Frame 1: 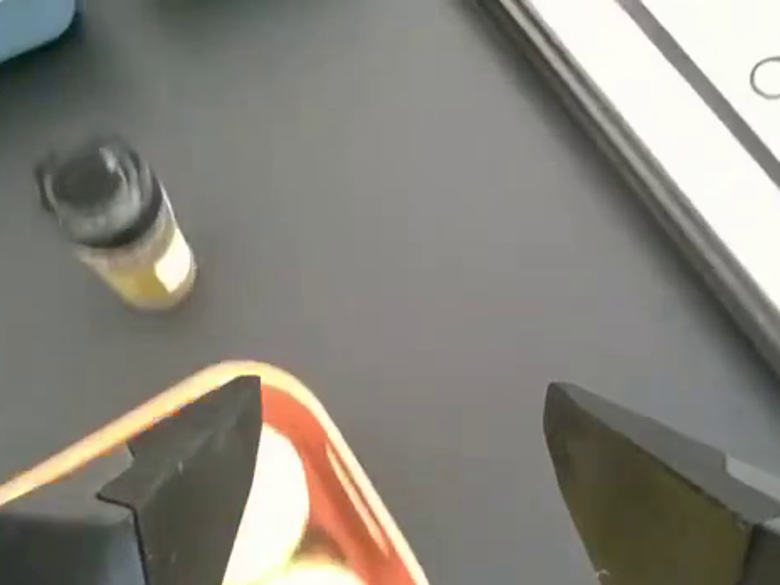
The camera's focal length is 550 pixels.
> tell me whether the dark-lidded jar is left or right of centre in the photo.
left
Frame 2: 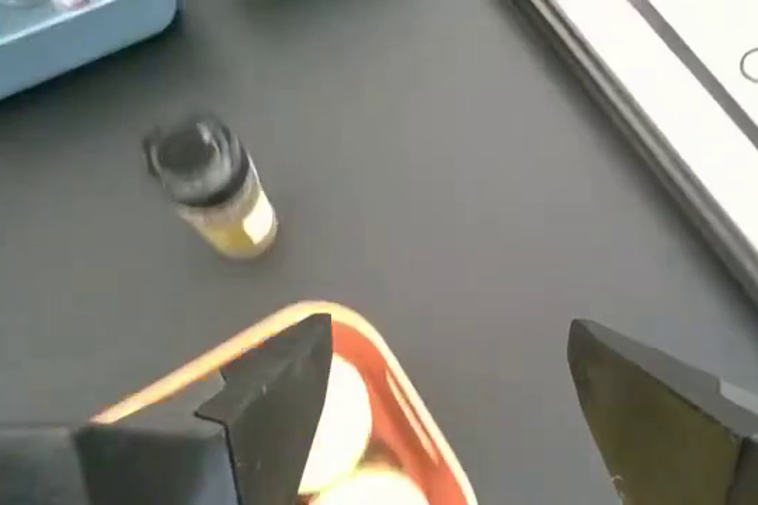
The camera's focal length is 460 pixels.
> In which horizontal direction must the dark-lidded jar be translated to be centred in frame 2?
right
